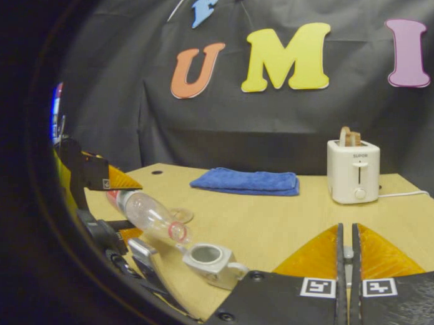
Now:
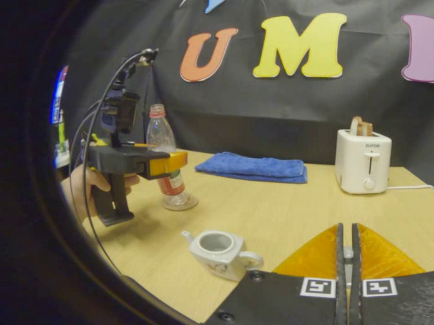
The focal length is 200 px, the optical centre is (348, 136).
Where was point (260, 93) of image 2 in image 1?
[249, 108]
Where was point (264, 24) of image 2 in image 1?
[249, 37]
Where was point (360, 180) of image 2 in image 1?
[350, 190]
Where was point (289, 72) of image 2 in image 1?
[276, 85]
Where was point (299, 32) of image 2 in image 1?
[284, 44]
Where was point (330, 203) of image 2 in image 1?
[322, 214]
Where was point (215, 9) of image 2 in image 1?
[202, 24]
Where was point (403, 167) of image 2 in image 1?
[396, 174]
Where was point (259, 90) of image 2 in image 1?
[248, 104]
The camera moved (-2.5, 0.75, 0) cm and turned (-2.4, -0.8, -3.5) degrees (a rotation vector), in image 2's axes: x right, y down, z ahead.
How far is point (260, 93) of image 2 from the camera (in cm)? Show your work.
Match in image 1: (249, 108)
Lens distortion: too large to triangulate
Depth: about 69.3 cm
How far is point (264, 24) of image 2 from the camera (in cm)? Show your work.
Match in image 1: (249, 37)
Lens distortion: too large to triangulate
Depth: about 67.8 cm
